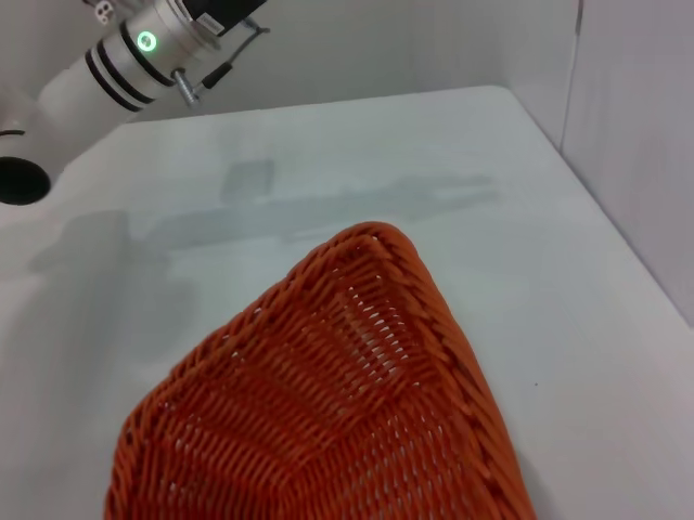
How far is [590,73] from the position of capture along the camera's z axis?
58.4cm

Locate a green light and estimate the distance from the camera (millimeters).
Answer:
(146, 41), 455 millimeters

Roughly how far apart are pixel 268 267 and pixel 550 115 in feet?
1.135

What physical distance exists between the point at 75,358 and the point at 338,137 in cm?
38.8

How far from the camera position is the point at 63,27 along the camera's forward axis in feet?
2.517

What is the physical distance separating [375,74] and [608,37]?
0.435m

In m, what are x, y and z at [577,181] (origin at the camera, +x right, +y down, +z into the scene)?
(0.219, -0.079, 0.648)

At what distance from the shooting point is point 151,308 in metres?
0.540

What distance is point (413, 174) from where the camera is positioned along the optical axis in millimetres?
681

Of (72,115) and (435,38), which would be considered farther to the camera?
(435,38)

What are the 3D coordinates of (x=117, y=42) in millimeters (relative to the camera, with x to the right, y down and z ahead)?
(-164, -151, 458)

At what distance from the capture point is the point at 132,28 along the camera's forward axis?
17.92 inches

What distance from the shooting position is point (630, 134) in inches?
20.82

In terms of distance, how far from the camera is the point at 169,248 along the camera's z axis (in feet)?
1.981

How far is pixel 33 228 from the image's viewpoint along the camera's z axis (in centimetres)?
64.2

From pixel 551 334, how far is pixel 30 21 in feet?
2.188

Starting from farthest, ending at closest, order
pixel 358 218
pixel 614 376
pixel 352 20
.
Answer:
pixel 352 20, pixel 358 218, pixel 614 376

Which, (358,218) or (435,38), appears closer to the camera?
(358,218)
